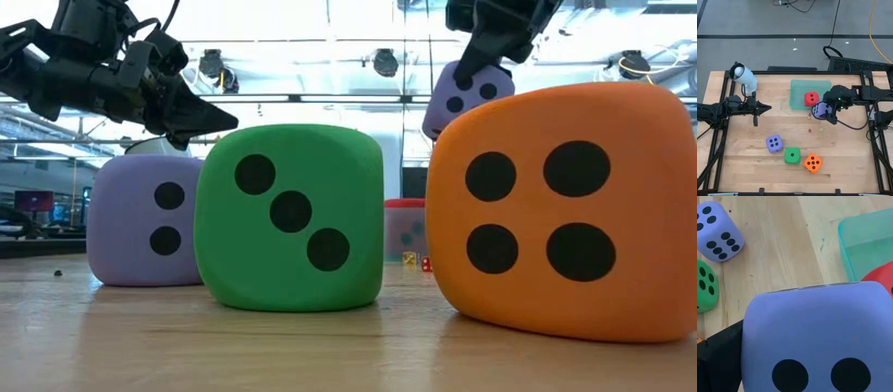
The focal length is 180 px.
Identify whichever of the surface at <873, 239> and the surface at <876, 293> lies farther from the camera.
Probably the surface at <873, 239>.
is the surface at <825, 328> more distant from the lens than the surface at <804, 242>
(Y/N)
N.
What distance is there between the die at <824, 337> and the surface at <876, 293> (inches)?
1.2 inches
